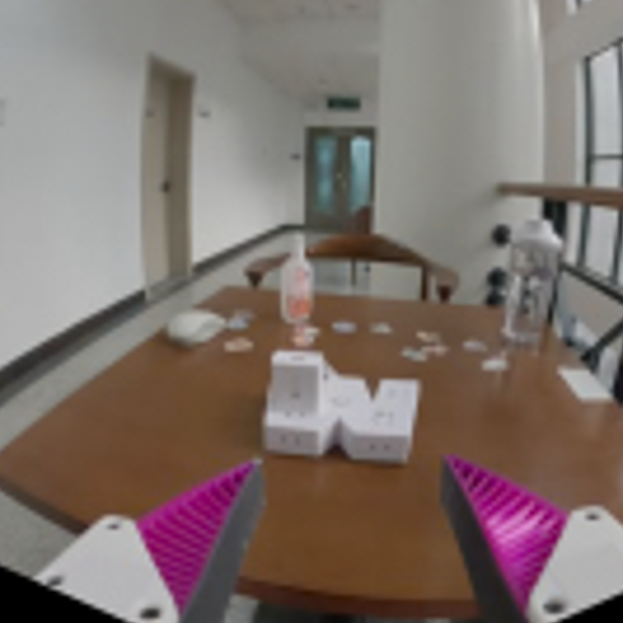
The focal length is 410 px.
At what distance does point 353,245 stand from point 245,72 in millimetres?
4568

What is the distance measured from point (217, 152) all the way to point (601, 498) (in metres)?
4.723

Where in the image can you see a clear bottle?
[297, 288]

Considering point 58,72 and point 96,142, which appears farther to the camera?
point 96,142

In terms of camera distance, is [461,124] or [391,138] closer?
[461,124]

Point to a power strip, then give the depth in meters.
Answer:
(339, 405), 0.393 meters

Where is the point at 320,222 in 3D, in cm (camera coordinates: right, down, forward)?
(16.0, -165.1, 749.6)

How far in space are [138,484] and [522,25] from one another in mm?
2125

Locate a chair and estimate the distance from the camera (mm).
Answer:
[372, 255], 1384 mm

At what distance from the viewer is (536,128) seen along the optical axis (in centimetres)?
153.4

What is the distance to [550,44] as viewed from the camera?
5005 mm

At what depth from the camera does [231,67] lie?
426.1cm

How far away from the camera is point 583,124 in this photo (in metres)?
5.028

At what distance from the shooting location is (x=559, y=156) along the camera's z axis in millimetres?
5538

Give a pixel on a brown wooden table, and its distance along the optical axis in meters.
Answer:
[147, 437], 0.379 meters

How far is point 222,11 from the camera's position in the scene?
3661 millimetres

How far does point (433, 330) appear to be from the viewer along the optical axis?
2.252ft

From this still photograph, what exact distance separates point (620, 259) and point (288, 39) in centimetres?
538.6

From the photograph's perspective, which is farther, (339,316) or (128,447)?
(339,316)

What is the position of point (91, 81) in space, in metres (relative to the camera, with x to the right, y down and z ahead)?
(-1.498, -1.496, 2.096)

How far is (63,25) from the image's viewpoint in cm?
162.1
